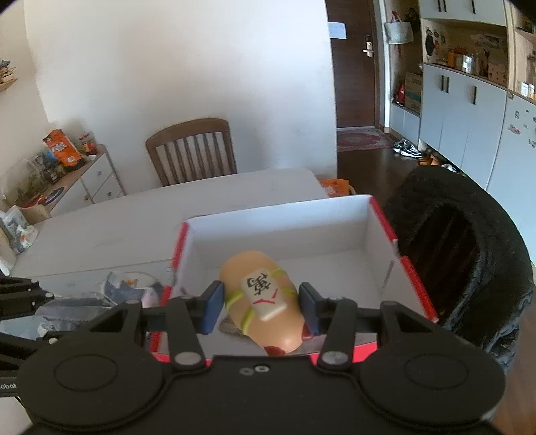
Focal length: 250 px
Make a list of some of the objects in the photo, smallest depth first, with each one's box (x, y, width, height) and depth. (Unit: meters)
- white red box: [164, 195, 273, 166]; 0.391 m
- white drawer cabinet: [51, 179, 42, 37]; 0.901 m
- orange snack bag: [43, 129, 39, 39]; 0.902 m
- white drawer cabinet: [81, 154, 32, 43]; 1.050 m
- white drawer cabinet: [93, 175, 29, 28]; 1.206 m
- brown wooden chair: [146, 118, 91, 68]; 1.224 m
- orange snack bag: [319, 179, 31, 18]; 1.302 m
- shoe: [419, 155, 13, 11]; 1.942 m
- shoe: [393, 139, 30, 20]; 2.131 m
- brown door: [326, 0, 51, 128]; 2.304 m
- red doormat: [337, 128, 58, 24]; 2.515 m

